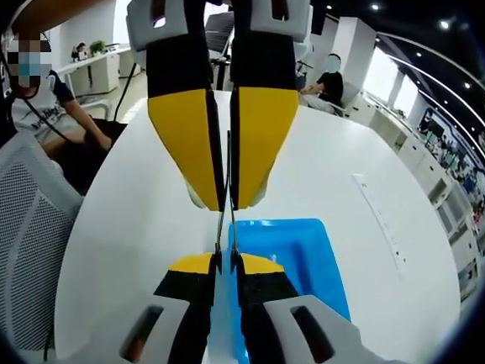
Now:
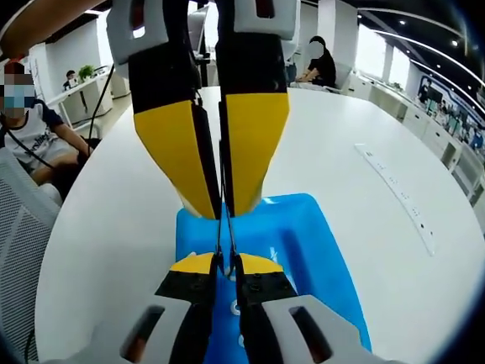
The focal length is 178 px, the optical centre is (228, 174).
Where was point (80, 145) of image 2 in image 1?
[87, 123]
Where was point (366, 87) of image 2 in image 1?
[371, 110]
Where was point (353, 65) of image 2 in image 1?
[361, 86]
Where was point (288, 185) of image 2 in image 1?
[297, 206]
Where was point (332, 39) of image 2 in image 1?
[346, 58]
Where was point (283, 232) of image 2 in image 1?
[292, 249]
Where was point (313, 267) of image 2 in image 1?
[312, 274]
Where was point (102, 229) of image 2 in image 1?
[133, 228]
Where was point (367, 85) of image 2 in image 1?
[372, 108]
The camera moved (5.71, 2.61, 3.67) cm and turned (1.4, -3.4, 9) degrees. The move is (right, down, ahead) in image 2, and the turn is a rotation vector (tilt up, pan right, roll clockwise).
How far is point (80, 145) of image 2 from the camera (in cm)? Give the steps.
In image 1: (87, 123)
Lens distortion: too large to triangulate
Depth ≈ 59.9 cm
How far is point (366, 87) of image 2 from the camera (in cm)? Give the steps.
In image 1: (371, 110)
Lens distortion: too large to triangulate
Depth ≈ 197.9 cm
